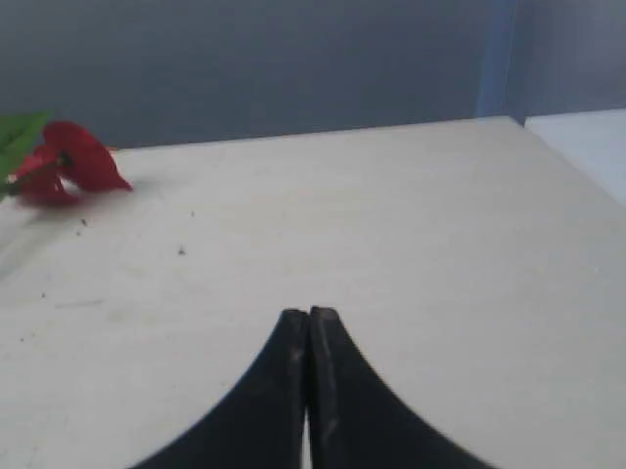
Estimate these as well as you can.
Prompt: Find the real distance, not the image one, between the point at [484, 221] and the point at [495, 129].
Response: Best guess: 22.5 centimetres.

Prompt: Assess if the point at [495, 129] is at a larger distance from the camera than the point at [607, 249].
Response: Yes.

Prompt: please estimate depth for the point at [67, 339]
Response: Close to 36.9 centimetres.

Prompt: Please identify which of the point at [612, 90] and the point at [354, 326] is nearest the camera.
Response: The point at [354, 326] is the nearer one.

